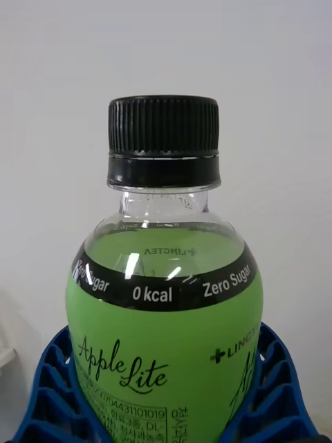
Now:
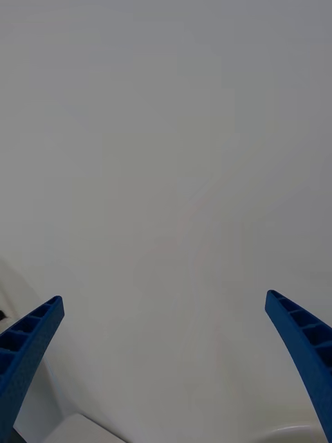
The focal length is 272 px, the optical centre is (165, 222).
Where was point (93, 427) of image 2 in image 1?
out of view
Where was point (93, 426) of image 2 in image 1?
out of view
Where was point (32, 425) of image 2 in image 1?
out of view
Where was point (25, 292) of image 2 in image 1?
[17, 319]
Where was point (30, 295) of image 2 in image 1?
[21, 322]
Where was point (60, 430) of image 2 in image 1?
out of view
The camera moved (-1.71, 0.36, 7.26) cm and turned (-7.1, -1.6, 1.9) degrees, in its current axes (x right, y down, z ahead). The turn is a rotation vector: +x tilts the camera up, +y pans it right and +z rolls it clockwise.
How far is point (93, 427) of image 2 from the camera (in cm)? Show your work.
In image 1: out of view, so can't triangulate
Depth by eye ~ 61.6 cm
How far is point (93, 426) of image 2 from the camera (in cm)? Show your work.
In image 1: out of view, so can't triangulate
Depth by eye ~ 62.0 cm
